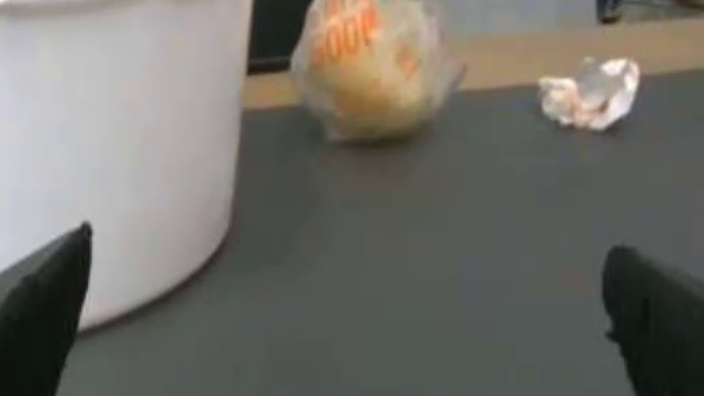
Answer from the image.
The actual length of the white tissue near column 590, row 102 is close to 58 millimetres.
